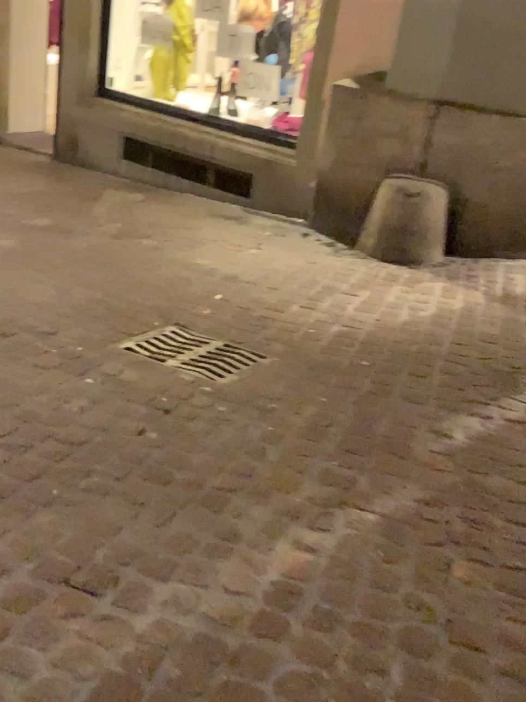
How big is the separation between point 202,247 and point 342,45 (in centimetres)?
143

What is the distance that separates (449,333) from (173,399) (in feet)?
4.43

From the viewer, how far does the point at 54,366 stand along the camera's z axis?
3.03 metres

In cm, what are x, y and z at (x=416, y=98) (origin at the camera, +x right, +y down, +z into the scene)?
(81, -133, 465)

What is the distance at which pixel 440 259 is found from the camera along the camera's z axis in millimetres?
4612

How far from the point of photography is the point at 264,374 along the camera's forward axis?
10.3 ft

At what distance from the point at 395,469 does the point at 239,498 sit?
0.52 meters

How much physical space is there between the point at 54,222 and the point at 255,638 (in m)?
3.44

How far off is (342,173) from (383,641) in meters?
3.50

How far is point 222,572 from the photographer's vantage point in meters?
2.04

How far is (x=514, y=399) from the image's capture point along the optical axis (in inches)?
124

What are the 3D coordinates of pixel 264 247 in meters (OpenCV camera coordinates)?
(0.01, -0.56, 4.72)

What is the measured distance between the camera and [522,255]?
4764 mm

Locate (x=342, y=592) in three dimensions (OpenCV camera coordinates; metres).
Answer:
(0.18, 0.55, 2.03)

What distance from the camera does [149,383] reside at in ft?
9.80

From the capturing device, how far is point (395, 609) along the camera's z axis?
6.55ft

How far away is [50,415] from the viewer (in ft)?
8.79
